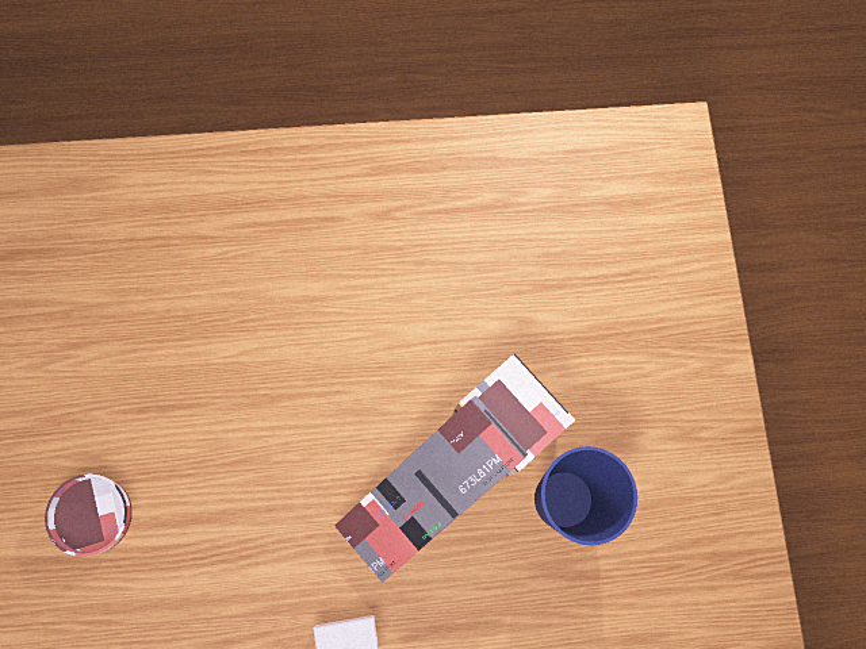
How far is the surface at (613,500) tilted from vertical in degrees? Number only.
7
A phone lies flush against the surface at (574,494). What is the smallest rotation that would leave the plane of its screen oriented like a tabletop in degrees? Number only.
0
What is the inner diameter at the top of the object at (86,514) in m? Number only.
0.068
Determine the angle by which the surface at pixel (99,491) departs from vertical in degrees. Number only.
90
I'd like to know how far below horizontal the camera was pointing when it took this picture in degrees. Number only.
76
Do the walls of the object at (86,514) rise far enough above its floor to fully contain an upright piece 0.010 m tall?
yes
